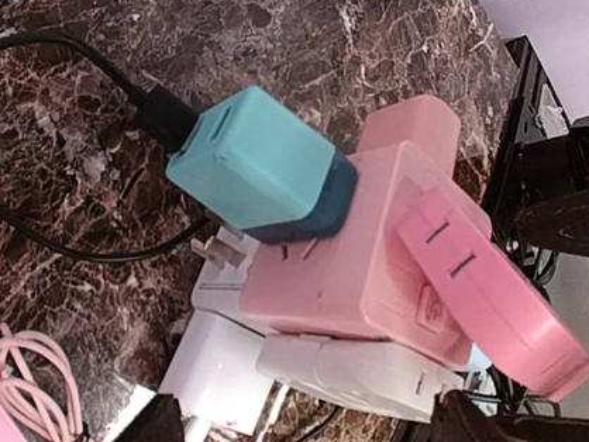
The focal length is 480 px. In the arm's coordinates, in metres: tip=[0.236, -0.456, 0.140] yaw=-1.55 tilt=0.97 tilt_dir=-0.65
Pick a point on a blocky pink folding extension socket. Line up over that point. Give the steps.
Blocky pink folding extension socket: pixel (348, 286)
Where the gripper would land: (116, 355)
Offset right in the picture: about 0.027 m
Offset up in the picture: about 0.028 m
Picture right, in the arm's axes = (cos(yaw), sin(yaw)) = (cos(-1.55), sin(-1.55)) = (0.021, -1.000)
Picture up, in the arm's axes = (-sin(yaw), cos(yaw)) = (1.000, 0.021)
Move = offset right * picture right + offset up * picture up = 0.027 * (0.021, -1.000) + 0.028 * (1.000, 0.021) = (0.029, -0.026) m
New position = tip + move = (0.236, -0.456) + (0.029, -0.026) = (0.265, -0.482) m
Distance to move = sqrt(0.029^2 + (-0.026)^2) = 0.039 m
Lined up already (within 0.02 m)? 0.039 >= 0.02, so no
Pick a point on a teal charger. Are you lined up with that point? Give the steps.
Teal charger: pixel (251, 161)
Where the gripper would land: (116, 355)
Offset right in the picture: about 0.001 m
Offset up in the picture: about 0.062 m
Picture right, in the arm's axes = (cos(yaw), sin(yaw)) = (cos(-1.55), sin(-1.55)) = (0.021, -1.000)
Picture up, in the arm's axes = (-sin(yaw), cos(yaw)) = (1.000, 0.021)
Move = offset right * picture right + offset up * picture up = 0.001 * (0.021, -1.000) + 0.062 * (1.000, 0.021) = (0.062, 0.000) m
New position = tip + move = (0.236, -0.456) + (0.062, 0.000) = (0.298, -0.456) m
Distance to move = sqrt(0.062^2 + 0.000^2) = 0.062 m
Lined up (within 0.02 m)? 0.062 >= 0.02, so no
